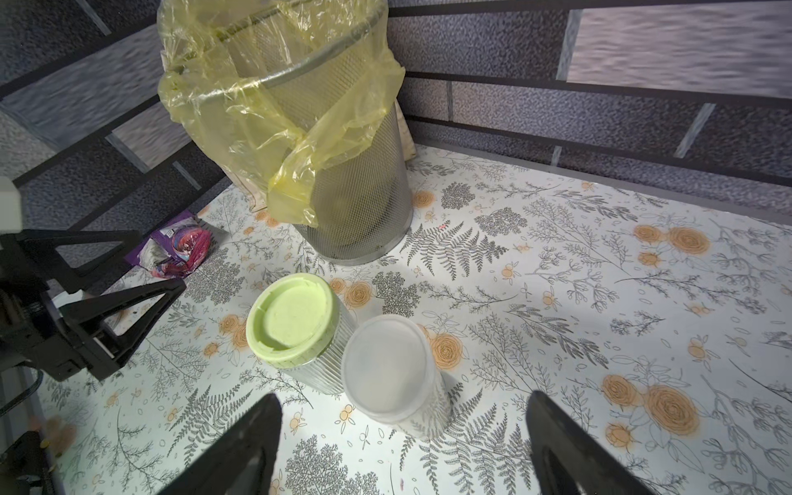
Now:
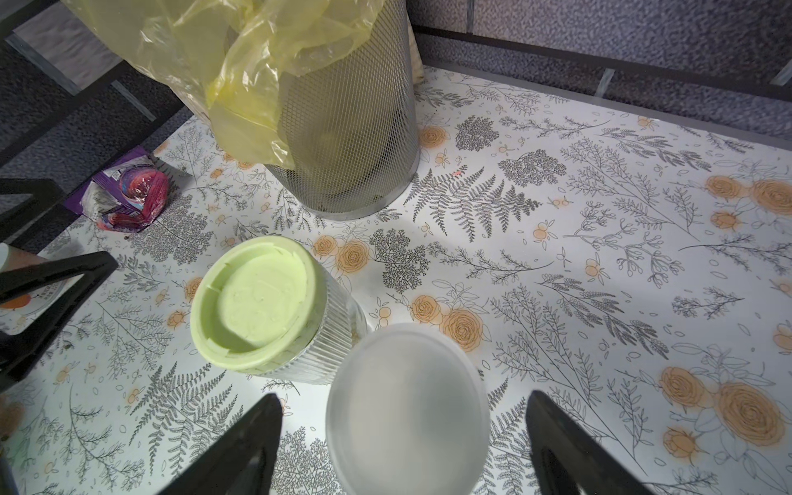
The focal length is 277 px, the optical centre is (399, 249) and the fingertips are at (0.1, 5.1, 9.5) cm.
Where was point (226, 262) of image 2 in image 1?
[270, 291]
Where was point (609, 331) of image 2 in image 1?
[561, 348]
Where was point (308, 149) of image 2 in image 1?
[326, 212]
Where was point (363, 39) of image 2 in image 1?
[366, 146]
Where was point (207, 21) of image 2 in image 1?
[274, 145]
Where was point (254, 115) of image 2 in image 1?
[296, 194]
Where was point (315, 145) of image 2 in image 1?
[331, 209]
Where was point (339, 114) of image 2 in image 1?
[350, 186]
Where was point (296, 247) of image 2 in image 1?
[319, 280]
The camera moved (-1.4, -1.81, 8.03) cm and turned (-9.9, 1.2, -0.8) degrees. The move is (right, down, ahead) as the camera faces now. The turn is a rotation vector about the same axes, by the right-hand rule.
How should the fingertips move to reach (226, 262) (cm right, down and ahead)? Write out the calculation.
In image 1: (270, 291)
Lens distortion: small
With the camera's turn undone = (270, 291) rotated by (9.9, -1.2, 0.8) degrees = (264, 241)
Shift in x = 264 - 226 = 38 px
Pixels from centre = 264 - 399 = -135 px
Depth = (focal length * move right - pixels from centre * move ahead) / shift = (277 * (-1.4) - (-135) * 8.03) / 38 = (-387.8 - (-1084.05)) / 38 = 696.25 / 38 = 18.3 cm
Right of the camera = (x - centre x) * depth / focal length = (226 - 399) * 18.3 / 277 = -11.4 cm
Down from the camera = (y - centre y) * depth / focal length = (262 - 249) * 18.3 / 277 = 0.9 cm
Offset = (right, down, depth) - fingertips = (-11.4, 0.9, 18.3) - (0.1, 5.1, 9.5) = (-11.5, -4.2, 8.8) cm
Is that point where the fingertips would close? no
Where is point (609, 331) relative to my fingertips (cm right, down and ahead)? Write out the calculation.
In image 1: (561, 348)
Lens distortion: small
With the camera's turn undone = (561, 348) rotated by (9.9, -1.2, 0.8) degrees = (545, 298)
Shift in x = 545 - 609 = -64 px
Pixels from centre = 545 - 399 = 146 px
Depth = (focal length * move right - pixels from centre * move ahead) / shift = (277 * (-1.4) - 146 * 8.03) / (-64) = (-387.8 - 1172.38) / (-64) = -1560.18 / (-64) = 24.4 cm
Right of the camera ~ 18.4 cm
Down from the camera ~ 6.7 cm
Offset = (right, down, depth) - fingertips = (18.4, 6.7, 24.4) - (0.1, 5.1, 9.5) = (18.3, 1.6, 14.9) cm
Is that point where the fingertips would close? no
